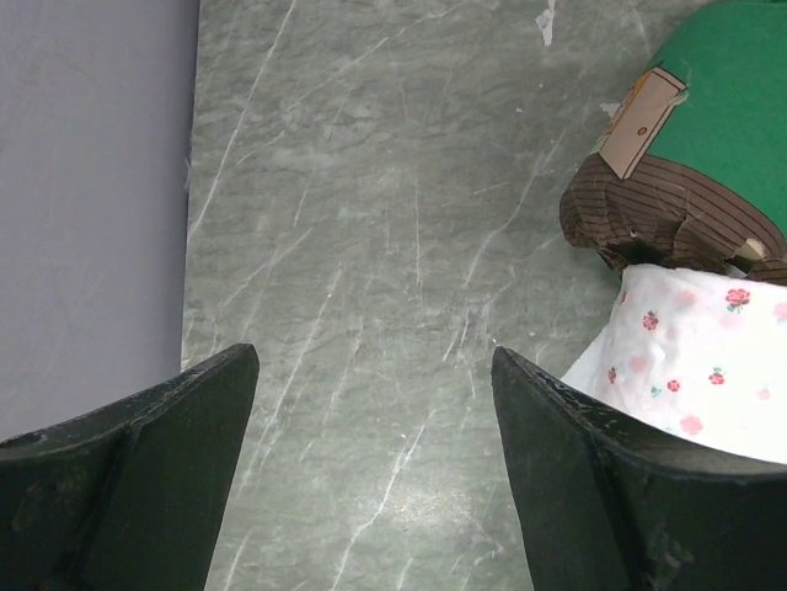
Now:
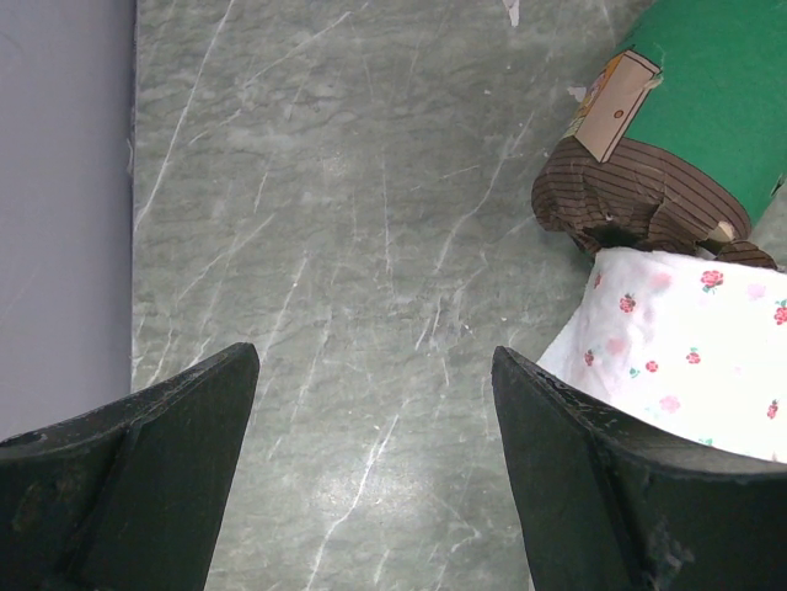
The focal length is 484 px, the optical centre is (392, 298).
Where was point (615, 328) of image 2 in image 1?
[638, 345]
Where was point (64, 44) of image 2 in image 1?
[133, 77]
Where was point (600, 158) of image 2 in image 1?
[622, 174]
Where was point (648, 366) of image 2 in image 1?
[670, 385]
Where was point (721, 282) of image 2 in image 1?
[747, 301]
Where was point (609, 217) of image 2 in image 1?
[633, 233]
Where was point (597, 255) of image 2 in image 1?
[624, 272]
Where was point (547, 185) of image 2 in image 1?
[573, 201]
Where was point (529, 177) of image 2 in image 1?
[560, 193]
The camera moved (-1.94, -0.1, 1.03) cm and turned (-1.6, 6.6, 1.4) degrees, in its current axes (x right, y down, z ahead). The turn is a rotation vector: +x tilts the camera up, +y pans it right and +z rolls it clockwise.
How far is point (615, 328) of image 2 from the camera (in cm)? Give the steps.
Match in image 1: (638, 345)
Lens distortion: small
Corrected for the turn = (638, 345) rotated by (1.6, -6.6, -1.4) degrees = (572, 324)
Disparity in x = 572 − 615 = -43 px
Pixels from centre = 572 − 392 = 180 px
Depth = (focal length × move right − pixels from centre × move ahead) ÷ disparity = (484 × (-1.94) − 180 × 1.03) ÷ (-43) = (-938.96 − 185.4) ÷ (-43) = -1124.36 ÷ (-43) = 26.1 cm
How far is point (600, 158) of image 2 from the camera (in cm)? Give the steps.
Match in image 1: (622, 174)
Lens distortion: small
Corrected for the turn = (622, 174) rotated by (1.6, -6.6, -1.4) degrees = (555, 161)
Disparity in x = 555 − 600 = -45 px
Pixels from centre = 555 − 392 = 163 px
Depth = (focal length × move right − pixels from centre × move ahead) ÷ disparity = (484 × (-1.94) − 163 × 1.03) ÷ (-45) = (-938.96 − 167.89) ÷ (-45) = -1106.85 ÷ (-45) = 24.6 cm
